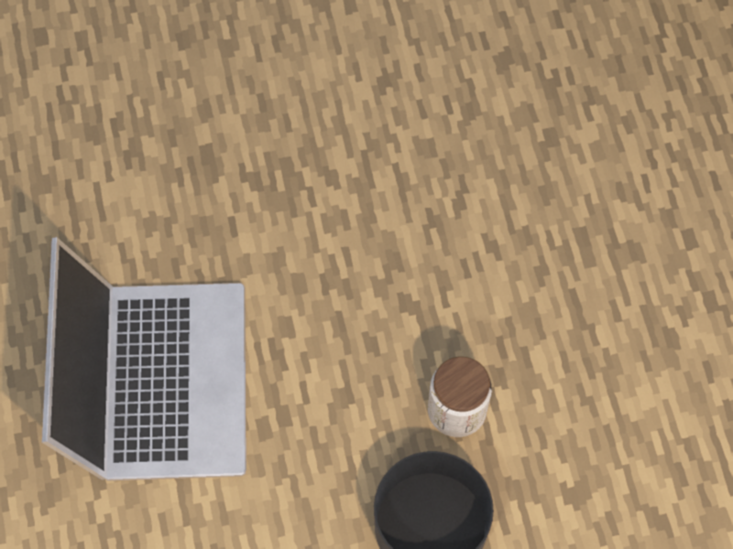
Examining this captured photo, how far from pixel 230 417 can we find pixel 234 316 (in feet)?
0.54

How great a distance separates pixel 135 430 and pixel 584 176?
0.82 meters

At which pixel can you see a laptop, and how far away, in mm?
[144, 375], 2420 mm

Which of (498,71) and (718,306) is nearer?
(718,306)

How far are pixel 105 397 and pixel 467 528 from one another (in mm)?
574

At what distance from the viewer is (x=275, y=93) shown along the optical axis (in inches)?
103.92

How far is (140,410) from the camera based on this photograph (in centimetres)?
239.7

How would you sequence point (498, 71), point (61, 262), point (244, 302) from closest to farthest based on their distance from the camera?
point (61, 262) < point (244, 302) < point (498, 71)

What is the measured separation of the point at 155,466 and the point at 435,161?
26.46 inches

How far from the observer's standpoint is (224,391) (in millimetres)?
2411

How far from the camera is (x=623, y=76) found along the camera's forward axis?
2.66 metres

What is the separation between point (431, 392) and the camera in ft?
7.62

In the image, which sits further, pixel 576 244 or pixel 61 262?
pixel 576 244

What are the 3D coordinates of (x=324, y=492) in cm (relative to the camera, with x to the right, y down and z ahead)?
(-6.2, 32.3, 236.0)

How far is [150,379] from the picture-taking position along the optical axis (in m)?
2.42

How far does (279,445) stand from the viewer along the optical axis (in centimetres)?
239.0

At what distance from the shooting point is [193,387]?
7.918 feet

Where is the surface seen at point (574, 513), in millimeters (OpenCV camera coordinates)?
(307, 353, 2350)
